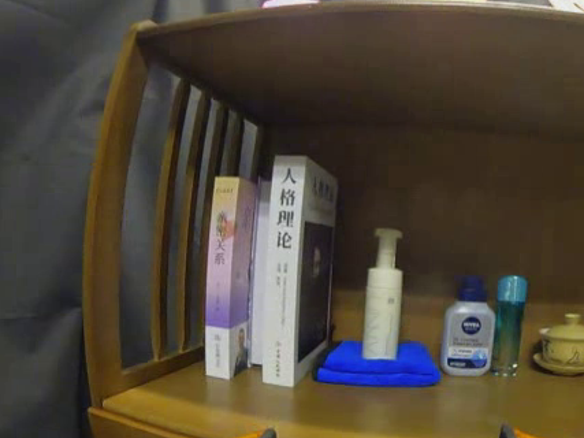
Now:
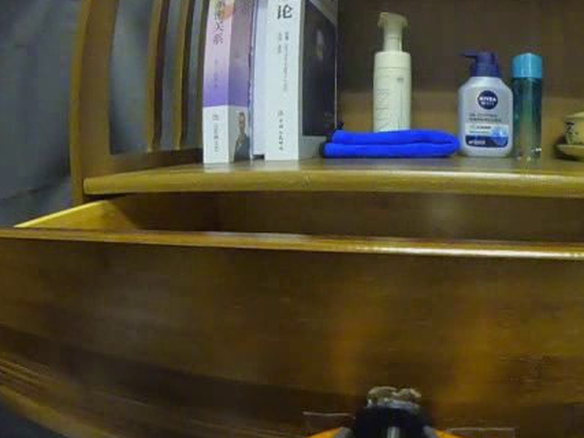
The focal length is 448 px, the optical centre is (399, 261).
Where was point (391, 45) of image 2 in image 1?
[385, 262]
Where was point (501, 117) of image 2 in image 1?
[482, 341]
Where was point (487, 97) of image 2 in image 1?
[471, 323]
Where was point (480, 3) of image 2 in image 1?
[476, 200]
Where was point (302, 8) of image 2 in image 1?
[302, 234]
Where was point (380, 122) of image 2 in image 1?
[370, 340]
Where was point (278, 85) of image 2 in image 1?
[276, 316]
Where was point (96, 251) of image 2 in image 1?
out of view
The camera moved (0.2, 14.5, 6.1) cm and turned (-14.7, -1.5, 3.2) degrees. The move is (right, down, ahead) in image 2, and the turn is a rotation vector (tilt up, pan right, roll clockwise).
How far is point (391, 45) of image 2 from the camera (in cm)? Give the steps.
Same point in image 1: (385, 262)
Lens distortion: too large to triangulate
Estimated depth ≈ 46.4 cm
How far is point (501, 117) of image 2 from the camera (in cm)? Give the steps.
Same point in image 1: (482, 341)
Lens distortion: too large to triangulate
Estimated depth ≈ 46.1 cm
